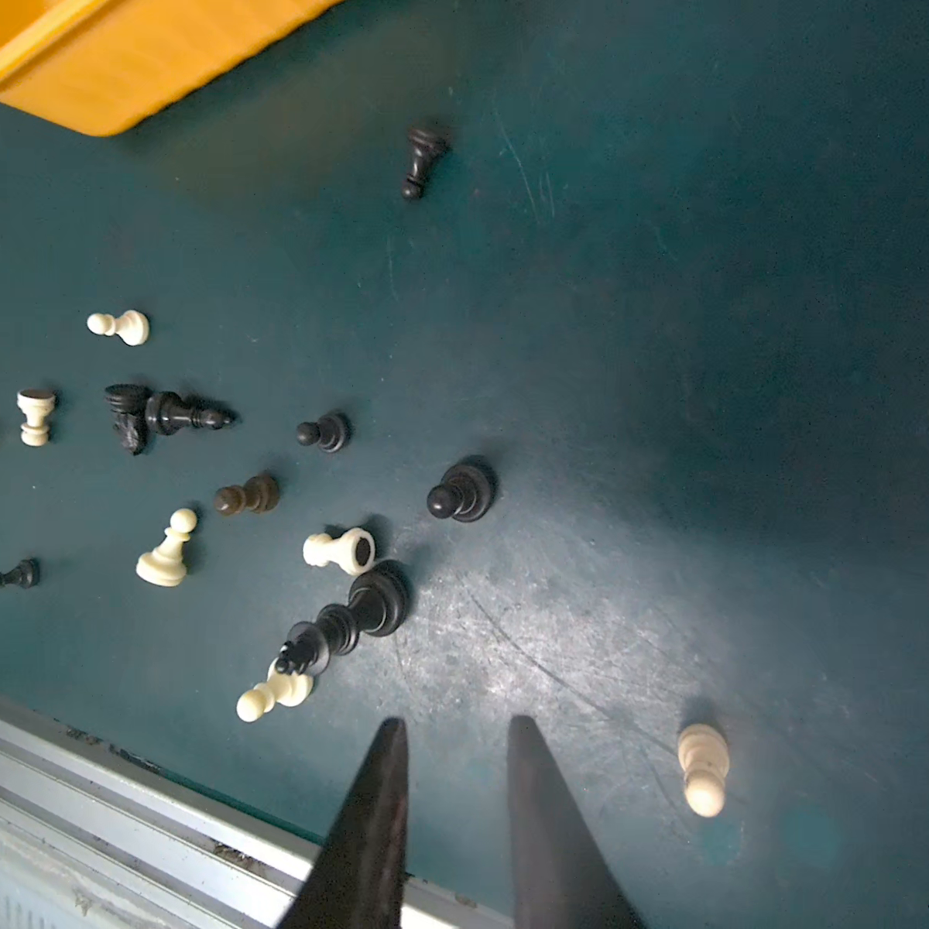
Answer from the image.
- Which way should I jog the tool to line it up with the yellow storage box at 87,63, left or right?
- left
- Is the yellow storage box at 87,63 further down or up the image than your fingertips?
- up
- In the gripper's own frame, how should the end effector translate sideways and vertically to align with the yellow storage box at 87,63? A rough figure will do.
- 0.14 m to the left, then 0.13 m up
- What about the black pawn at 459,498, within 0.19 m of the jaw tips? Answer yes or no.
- yes
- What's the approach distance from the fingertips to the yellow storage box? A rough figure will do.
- around 0.18 m
